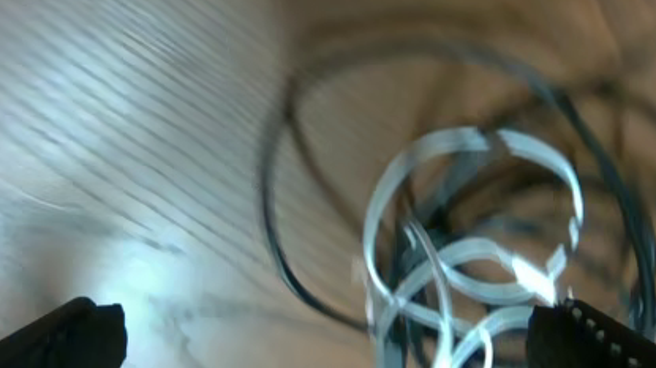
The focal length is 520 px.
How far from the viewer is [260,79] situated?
202 millimetres

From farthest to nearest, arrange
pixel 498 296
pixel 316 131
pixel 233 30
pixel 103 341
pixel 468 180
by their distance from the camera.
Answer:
1. pixel 498 296
2. pixel 468 180
3. pixel 316 131
4. pixel 233 30
5. pixel 103 341

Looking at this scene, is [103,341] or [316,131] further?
[316,131]

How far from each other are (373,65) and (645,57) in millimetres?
121

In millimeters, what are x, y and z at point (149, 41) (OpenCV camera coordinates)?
(-67, -54, 190)

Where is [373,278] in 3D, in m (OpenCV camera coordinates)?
(0.022, 0.046, 0.254)

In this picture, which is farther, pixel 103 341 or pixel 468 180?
pixel 468 180

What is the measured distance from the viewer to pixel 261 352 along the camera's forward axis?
0.266 m

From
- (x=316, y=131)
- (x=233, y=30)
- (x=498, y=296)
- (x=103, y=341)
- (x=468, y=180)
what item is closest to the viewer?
(x=103, y=341)

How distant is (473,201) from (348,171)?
63mm

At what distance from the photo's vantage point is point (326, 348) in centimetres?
27.0

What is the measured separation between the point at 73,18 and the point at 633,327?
0.320 m

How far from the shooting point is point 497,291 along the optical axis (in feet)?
0.879

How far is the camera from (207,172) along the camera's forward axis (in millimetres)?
217

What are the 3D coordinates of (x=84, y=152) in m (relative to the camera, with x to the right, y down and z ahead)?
(-0.098, -0.013, 0.206)

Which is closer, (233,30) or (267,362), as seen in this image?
(233,30)

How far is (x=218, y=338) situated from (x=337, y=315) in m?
0.059

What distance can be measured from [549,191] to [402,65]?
9.9 cm

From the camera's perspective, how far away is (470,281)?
0.263 meters

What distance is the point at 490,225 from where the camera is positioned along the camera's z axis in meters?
0.249

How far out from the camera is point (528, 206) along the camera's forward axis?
24.7 centimetres

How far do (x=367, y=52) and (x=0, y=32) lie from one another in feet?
0.447

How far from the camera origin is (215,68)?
19.8 centimetres
